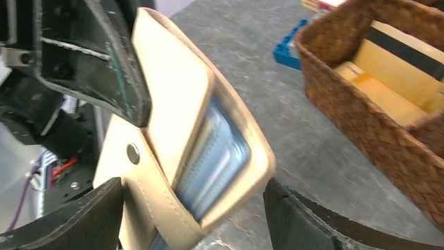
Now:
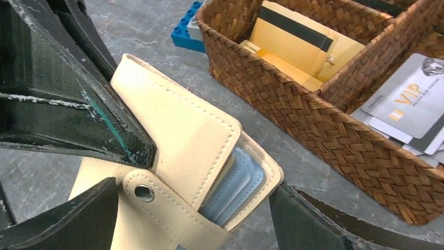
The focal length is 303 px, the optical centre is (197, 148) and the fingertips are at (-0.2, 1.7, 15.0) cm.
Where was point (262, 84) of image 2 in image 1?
[352, 111]
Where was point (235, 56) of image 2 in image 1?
[327, 79]
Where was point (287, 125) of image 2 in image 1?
[376, 158]
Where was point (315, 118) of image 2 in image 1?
[404, 156]
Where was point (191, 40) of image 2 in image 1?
[291, 58]
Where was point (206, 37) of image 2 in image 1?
[302, 58]
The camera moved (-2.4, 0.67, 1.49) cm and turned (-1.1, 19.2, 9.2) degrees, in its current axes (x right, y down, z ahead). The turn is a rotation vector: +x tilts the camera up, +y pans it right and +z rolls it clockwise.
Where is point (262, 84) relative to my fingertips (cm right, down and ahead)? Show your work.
In image 1: (352, 111)
Lens distortion: small
With the camera's turn undone = (352, 111) rotated by (1.1, -19.2, -9.2) degrees = (232, 95)
Parallax in x = 232 − 262 = -30 px
Pixels from centre = 232 − 197 = 35 px
Depth = (focal length × move right − pixels from centre × move ahead) / parallax = (303 × (-2.4) − 35 × 1.49) / (-30) = (-727.2 − 52.15) / (-30) = -779.35 / (-30) = 26.0 cm
Right of the camera = (x − centre x) × depth / focal length = (262 − 197) × 26.0 / 303 = 5.6 cm
Down from the camera = (y − centre y) × depth / focal length = (84 − 148) × 26.0 / 303 = -5.5 cm
Offset = (right, down, depth) − fingertips = (5.6, -5.5, 26.0) − (-0.2, 1.7, 15.0) = (5.8, -7.2, 11.0) cm
Would the fingertips close on that exact spot? no
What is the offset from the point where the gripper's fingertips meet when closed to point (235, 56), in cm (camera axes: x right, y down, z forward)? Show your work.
In image 1: (327, 79)
Lens distortion: small
With the camera's turn undone = (327, 79) rotated by (1.1, -19.2, -9.2) degrees = (207, 67)
Parallax in x = 207 − 235 = -28 px
Pixels from centre = 207 − 197 = 10 px
Depth = (focal length × move right − pixels from centre × move ahead) / parallax = (303 × (-2.4) − 10 × 1.49) / (-28) = (-727.2 − 14.9) / (-28) = -742.1 / (-28) = 26.5 cm
Right of the camera = (x − centre x) × depth / focal length = (235 − 197) × 26.5 / 303 = 3.3 cm
Down from the camera = (y − centre y) × depth / focal length = (56 − 148) × 26.5 / 303 = -8.0 cm
Offset = (right, down, depth) − fingertips = (3.3, -8.0, 26.5) − (-0.2, 1.7, 15.0) = (3.5, -9.7, 11.5) cm
Would the fingertips close on that exact spot? no
